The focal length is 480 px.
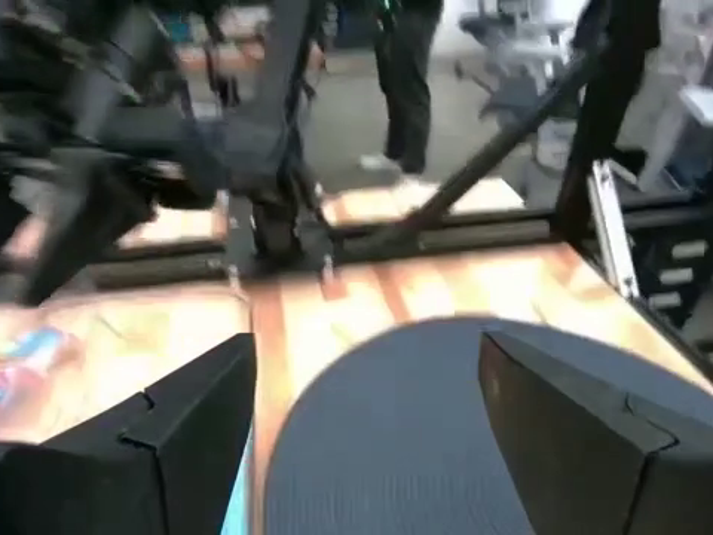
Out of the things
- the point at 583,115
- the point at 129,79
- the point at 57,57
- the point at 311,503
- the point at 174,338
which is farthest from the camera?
the point at 583,115

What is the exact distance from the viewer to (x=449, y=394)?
0.403 m

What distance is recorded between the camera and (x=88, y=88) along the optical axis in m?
0.233

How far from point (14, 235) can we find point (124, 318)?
241 millimetres

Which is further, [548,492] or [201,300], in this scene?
[201,300]

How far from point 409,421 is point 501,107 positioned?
1.926 meters

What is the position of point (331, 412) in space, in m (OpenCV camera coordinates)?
(-0.020, 0.116, 0.384)

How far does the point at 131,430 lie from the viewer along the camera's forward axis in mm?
61

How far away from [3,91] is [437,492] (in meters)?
0.354

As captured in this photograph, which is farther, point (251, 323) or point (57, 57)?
point (251, 323)

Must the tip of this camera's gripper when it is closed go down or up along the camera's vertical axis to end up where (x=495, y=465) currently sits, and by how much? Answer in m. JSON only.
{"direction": "down", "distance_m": 0.124}

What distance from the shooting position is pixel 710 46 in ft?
2.019

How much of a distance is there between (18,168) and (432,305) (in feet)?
1.239

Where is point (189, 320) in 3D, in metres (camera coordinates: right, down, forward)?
(-0.171, 0.054, 0.482)

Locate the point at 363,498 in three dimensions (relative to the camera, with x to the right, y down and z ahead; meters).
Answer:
(0.004, 0.159, 0.328)

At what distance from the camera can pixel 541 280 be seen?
54.2 cm

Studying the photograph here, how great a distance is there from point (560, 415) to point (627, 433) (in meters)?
0.013

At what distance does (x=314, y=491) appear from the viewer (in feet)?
1.082

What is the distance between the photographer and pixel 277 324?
479 mm

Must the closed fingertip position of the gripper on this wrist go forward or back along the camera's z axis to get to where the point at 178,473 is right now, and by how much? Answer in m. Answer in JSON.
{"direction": "back", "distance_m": 0.046}

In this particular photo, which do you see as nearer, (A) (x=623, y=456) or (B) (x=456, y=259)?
(A) (x=623, y=456)

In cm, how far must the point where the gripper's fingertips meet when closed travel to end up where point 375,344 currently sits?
34.4

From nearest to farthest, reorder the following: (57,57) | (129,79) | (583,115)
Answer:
(57,57)
(129,79)
(583,115)

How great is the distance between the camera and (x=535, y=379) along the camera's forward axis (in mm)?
83

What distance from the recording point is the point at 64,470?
4.0 centimetres

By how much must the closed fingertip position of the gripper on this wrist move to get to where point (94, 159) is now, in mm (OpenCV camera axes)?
(-129, -72, 112)

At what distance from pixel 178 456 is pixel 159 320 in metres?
0.455
